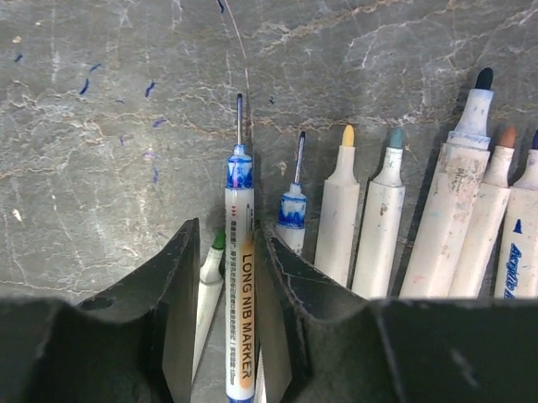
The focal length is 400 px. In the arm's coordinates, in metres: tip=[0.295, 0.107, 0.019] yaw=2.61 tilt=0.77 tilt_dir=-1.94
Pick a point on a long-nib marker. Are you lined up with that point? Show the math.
Long-nib marker: pixel (240, 190)
Spot straight below the gripper: (227, 227)
Gap right in the image ≈ 0.006 m
Gap up in the image ≈ 0.015 m
Image right, in the arm's axes = (cos(yaw), sin(yaw)) = (cos(2.61), sin(2.61)) = (-0.862, 0.507)
Image up, in the arm's axes = (-sin(yaw), cos(yaw)) = (-0.507, -0.862)
Move = gap right × image right + gap up × image up = 0.006 × (-0.862, 0.507) + 0.015 × (-0.507, -0.862) = (-0.013, -0.010) m
Target = tip + move = (0.295, 0.107) + (-0.013, -0.010) = (0.282, 0.097) m
Distance to move = √((-0.013)² + (-0.010)²) = 0.016 m
Lined up (within 0.02 m)? 0.016 < 0.02, so yes
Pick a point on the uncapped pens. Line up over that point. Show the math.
Uncapped pens: pixel (387, 227)
Spot straight below the gripper: (227, 227)
Gap right in the image ≈ 0.057 m
Gap up in the image ≈ 0.001 m
Image right, in the arm's axes = (cos(yaw), sin(yaw)) = (cos(2.61), sin(2.61)) = (-0.862, 0.507)
Image up, in the arm's axes = (-sin(yaw), cos(yaw)) = (-0.507, -0.862)
Move = gap right × image right + gap up × image up = 0.057 × (-0.862, 0.507) + 0.001 × (-0.507, -0.862) = (-0.050, 0.028) m
Target = tip + move = (0.295, 0.107) + (-0.050, 0.028) = (0.245, 0.135) m
Distance to move = √((-0.050)² + 0.028²) = 0.057 m
Lined up already (within 0.02 m)? 0.057 ≥ 0.02, so no
